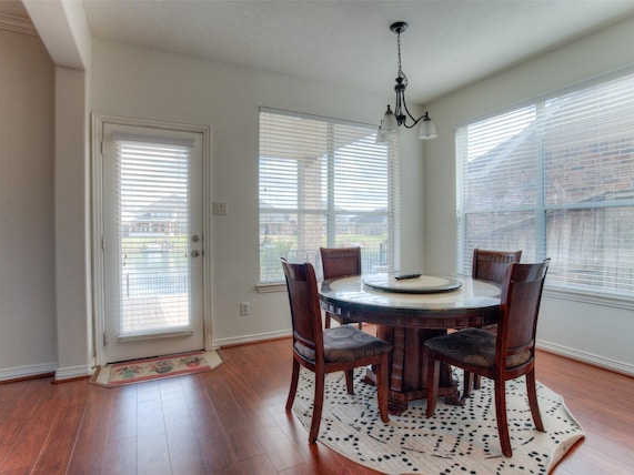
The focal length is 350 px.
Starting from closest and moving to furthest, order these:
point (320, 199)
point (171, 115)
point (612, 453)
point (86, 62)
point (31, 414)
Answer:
point (612, 453) < point (31, 414) < point (86, 62) < point (171, 115) < point (320, 199)

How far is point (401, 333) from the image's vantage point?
208cm

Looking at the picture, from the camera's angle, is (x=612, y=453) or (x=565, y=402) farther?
(x=565, y=402)

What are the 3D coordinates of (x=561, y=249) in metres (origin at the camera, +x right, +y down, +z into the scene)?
(2.06, 0.10, 2.96)

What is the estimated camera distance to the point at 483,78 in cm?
352

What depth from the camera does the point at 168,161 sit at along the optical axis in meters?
2.93

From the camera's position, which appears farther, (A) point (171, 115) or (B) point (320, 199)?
(B) point (320, 199)

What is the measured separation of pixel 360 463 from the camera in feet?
5.22

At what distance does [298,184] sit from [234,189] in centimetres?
66

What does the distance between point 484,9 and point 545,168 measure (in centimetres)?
143

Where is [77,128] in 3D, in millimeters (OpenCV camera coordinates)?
(-1690, -770, 2463)

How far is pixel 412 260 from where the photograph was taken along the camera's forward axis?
13.8ft

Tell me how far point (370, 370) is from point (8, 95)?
315 centimetres

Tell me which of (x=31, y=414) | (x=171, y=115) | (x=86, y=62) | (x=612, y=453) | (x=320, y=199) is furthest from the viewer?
(x=320, y=199)

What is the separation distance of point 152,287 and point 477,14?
3.21m

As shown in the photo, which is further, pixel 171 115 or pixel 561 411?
pixel 171 115

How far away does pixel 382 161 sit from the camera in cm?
403

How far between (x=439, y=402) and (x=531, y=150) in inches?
93.2

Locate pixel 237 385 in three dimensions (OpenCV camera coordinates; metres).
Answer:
(-0.55, 1.02, 2.40)

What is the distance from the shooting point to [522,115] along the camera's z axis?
3232 millimetres

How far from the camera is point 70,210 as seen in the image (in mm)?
2459

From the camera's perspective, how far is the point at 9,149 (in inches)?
96.5

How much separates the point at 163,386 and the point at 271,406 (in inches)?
32.2
